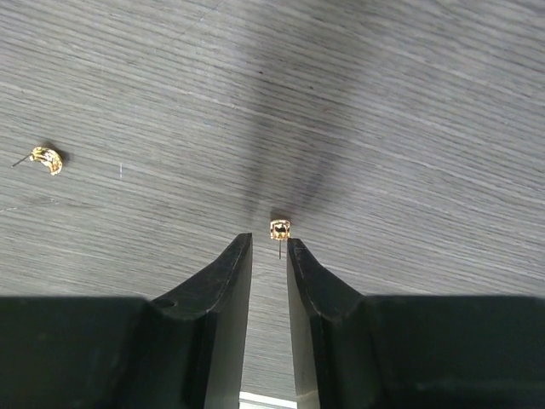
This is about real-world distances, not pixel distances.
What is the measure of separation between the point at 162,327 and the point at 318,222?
0.399 ft

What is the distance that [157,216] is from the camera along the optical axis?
0.161 m

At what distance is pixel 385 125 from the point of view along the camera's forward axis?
0.424ft

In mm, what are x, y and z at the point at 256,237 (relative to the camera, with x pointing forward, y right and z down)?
(166, -8, 16)

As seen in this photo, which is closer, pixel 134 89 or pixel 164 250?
pixel 134 89

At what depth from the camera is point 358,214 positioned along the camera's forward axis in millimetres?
155

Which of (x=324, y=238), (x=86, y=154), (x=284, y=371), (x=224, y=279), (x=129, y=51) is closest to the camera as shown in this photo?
(x=224, y=279)

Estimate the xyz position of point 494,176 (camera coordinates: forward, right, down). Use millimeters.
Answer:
(140, 94, -12)

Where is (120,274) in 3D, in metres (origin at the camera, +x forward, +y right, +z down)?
(0.186, -0.086, 0.040)

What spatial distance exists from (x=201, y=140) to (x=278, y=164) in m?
0.033

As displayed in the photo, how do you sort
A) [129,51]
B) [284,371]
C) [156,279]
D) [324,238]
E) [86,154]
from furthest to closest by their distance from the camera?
[284,371]
[156,279]
[324,238]
[86,154]
[129,51]

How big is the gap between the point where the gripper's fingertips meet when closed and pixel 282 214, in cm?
1.7

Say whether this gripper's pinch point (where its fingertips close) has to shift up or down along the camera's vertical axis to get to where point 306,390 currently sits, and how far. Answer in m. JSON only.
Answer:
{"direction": "down", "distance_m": 0.025}

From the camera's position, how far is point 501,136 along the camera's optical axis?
0.130 m

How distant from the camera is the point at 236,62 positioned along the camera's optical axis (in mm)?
118

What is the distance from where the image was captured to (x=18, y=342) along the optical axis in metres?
0.032

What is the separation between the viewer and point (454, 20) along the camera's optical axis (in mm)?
107

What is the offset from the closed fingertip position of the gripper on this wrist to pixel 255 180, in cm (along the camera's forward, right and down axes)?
(-0.3, -0.5, -2.8)

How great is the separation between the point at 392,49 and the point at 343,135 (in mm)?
34

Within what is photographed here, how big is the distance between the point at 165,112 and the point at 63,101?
0.132ft

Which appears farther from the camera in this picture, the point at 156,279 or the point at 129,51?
the point at 156,279

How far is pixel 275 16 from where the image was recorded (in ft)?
0.358

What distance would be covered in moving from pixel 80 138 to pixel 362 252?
139mm

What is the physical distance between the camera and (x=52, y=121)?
13.4 centimetres

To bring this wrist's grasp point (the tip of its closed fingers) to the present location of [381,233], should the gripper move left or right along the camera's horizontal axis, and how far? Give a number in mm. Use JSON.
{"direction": "right", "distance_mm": 55}

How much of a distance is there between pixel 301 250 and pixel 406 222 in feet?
0.208

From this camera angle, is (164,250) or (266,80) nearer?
(266,80)
